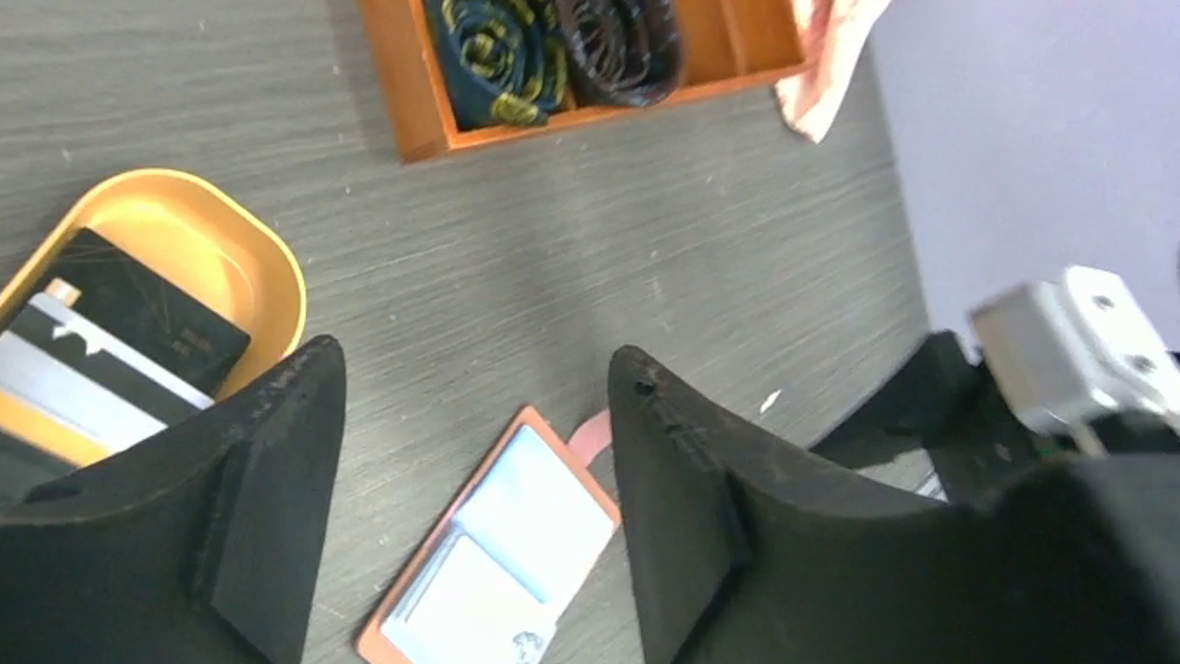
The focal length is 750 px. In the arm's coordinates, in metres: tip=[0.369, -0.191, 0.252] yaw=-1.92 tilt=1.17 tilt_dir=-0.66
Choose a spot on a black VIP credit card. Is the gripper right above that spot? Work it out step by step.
Black VIP credit card: pixel (132, 301)
Spot straight below the gripper: (192, 383)
Gap right in the image ≈ -0.027 m
Gap up in the image ≈ 0.033 m
Image right, in the arm's axes = (cos(yaw), sin(yaw)) = (cos(-1.92), sin(-1.92)) = (-0.342, -0.940)
Image up, in the arm's axes = (-sin(yaw), cos(yaw)) = (0.940, -0.342)
Move = gap right * image right + gap up * image up = -0.027 * (-0.342, -0.940) + 0.033 * (0.940, -0.342) = (0.040, 0.014) m
Target = tip + move = (0.369, -0.191) + (0.040, 0.014) = (0.409, -0.177) m
Distance to move = sqrt(0.040^2 + 0.014^2) = 0.042 m
Lined up (within 0.02 m)? 0.042 >= 0.02, so no
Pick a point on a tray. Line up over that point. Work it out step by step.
Tray: pixel (158, 210)
Spot straight below the gripper: (192, 383)
Gap right in the image ≈ -0.020 m
Gap up in the image ≈ 0.075 m
Image right, in the arm's axes = (cos(yaw), sin(yaw)) = (cos(-1.92), sin(-1.92)) = (-0.342, -0.940)
Image up, in the arm's axes = (-sin(yaw), cos(yaw)) = (0.940, -0.342)
Move = gap right * image right + gap up * image up = -0.020 * (-0.342, -0.940) + 0.075 * (0.940, -0.342) = (0.077, -0.007) m
Target = tip + move = (0.369, -0.191) + (0.077, -0.007) = (0.446, -0.198) m
Distance to move = sqrt(0.077^2 + (-0.007)^2) = 0.077 m
Already lined up (within 0.02 m)? 0.077 >= 0.02, so no
